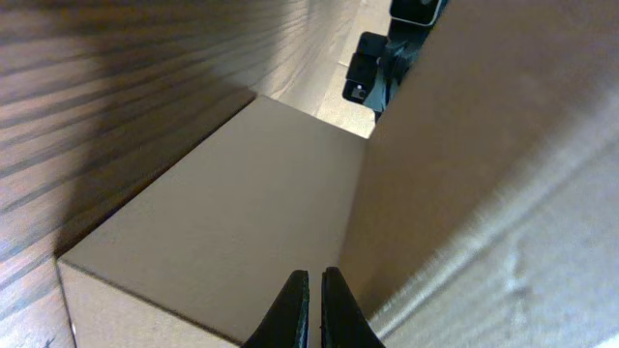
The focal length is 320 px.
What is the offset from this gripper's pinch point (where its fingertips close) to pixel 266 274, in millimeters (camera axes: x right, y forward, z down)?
(-17, 29, 6)

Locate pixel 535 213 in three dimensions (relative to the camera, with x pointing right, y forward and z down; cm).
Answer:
(4.9, 6.8, 0.8)

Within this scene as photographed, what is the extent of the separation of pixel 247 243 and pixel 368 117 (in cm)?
78.6

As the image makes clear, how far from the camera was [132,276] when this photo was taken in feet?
0.36

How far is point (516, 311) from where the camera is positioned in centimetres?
8.3

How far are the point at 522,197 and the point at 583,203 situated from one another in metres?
0.01

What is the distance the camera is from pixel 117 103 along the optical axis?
0.11 m

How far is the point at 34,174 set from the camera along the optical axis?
0.09 m

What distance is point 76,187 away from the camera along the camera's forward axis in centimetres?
10.9

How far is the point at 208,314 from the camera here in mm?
107

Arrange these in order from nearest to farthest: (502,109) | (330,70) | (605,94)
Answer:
(605,94), (502,109), (330,70)

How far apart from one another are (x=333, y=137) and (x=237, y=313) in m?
0.15

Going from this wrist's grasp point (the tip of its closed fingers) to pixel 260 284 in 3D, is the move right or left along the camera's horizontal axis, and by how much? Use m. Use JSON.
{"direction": "left", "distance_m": 0.019}

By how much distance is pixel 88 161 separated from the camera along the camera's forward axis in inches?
4.28

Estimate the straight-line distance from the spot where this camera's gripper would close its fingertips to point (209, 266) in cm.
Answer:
4.6

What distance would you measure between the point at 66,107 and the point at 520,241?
127 mm

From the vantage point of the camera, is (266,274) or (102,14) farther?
(266,274)

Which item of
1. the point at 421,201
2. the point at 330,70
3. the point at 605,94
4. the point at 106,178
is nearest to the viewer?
the point at 605,94

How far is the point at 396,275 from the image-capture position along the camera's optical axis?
9.4 cm

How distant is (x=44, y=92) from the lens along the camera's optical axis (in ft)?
0.27

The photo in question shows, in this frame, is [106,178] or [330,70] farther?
[330,70]

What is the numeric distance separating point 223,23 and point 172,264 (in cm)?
12.1

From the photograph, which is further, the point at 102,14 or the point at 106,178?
the point at 106,178

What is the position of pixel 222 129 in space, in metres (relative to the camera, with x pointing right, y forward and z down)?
(-0.058, 0.206, -0.030)

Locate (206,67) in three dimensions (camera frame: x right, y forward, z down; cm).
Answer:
(-5.5, 16.3, -5.6)

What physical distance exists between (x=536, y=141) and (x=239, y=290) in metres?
0.10

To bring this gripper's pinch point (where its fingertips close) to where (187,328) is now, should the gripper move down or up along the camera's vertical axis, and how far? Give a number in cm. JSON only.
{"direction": "down", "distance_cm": 1.8}
